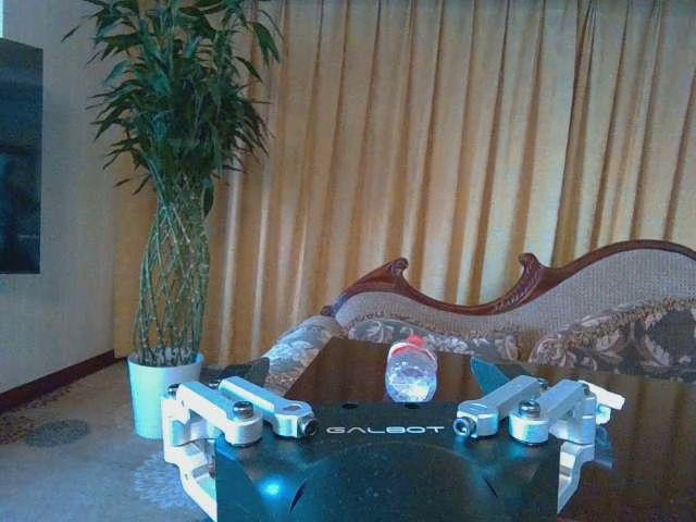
Q1. Estimate how far the bottle at 412,371 lies from pixel 442,108 in the physical scene.
A1. In the real scene, pixel 442,108 and the bottle at 412,371 are separated by 2.18 m, point to point.

Q2. farther from camera: the bottle at 412,371 than pixel 412,208? Yes or no?
A2. no

Q3. Any idea how far pixel 44,38 is from pixel 138,251?
A3. Straight-line distance, pixel 44,38 to pixel 138,251: 1.18 m.

Q4. Tell me how far it is between pixel 356,90 and pixel 412,208.
A4. Going straight from pixel 356,90 to pixel 412,208 covers 0.75 m.

Q5. I'd like to know the distance between pixel 165,216 and pixel 427,133.
A5. The actual distance between pixel 165,216 and pixel 427,133 is close to 1.46 m.

Q6. Pixel 427,133 is how far from the camera?
A6. From the look of it, pixel 427,133 is 2.42 m from the camera.

Q7. Pixel 442,108 or pixel 165,216, farther from camera?
A7. Depth comparison of pixel 442,108 and pixel 165,216: the farther is pixel 442,108.

Q8. So how far away from us is pixel 44,38 in this picture?
A8. The range from the camera to pixel 44,38 is 2.07 m.

